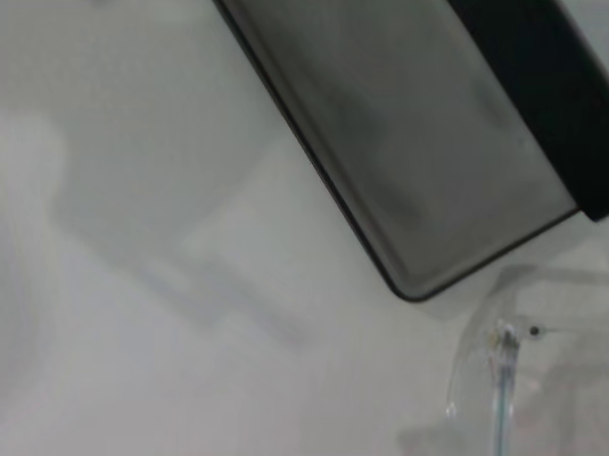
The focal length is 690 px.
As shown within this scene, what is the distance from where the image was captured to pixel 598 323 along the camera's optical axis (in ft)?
0.664

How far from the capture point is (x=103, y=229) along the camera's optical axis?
8.34 inches

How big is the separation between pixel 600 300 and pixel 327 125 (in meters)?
0.096

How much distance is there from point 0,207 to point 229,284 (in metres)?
0.075

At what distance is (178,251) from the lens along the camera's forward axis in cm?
21.0

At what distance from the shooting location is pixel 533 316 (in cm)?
20.3

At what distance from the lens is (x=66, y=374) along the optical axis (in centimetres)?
20.9

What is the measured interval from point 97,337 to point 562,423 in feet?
0.458

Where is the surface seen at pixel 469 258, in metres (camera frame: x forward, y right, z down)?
(0.202, 0.048, 0.009)

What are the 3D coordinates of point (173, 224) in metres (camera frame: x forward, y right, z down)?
(0.211, -0.040, -0.001)

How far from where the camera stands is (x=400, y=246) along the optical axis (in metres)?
0.204

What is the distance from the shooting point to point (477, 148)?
20.5cm

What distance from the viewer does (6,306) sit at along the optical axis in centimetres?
21.1

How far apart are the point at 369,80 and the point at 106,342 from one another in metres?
0.112

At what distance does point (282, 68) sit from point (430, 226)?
0.214 ft

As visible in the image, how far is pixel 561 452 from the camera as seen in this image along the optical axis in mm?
200

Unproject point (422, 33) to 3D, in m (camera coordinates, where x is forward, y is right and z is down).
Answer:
(0.209, 0.036, -0.058)

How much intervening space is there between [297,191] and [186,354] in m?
0.060
